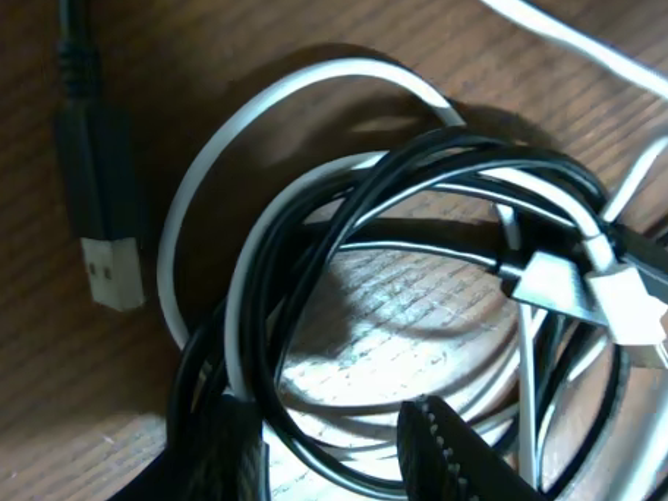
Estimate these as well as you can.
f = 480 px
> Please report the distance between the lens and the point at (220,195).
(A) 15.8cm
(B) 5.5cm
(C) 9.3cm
(C)
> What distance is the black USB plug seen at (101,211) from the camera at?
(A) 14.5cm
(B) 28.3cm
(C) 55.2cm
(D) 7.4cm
(D)
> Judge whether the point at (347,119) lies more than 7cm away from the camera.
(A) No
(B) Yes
(B)
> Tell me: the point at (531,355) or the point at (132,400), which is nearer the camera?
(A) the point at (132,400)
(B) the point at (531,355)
(A)
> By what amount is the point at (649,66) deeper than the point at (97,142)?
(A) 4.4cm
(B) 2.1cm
(A)
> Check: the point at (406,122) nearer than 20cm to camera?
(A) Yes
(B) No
(A)
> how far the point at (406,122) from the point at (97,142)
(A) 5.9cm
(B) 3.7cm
(A)
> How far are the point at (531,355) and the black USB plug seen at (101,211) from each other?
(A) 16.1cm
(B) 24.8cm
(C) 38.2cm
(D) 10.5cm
(D)
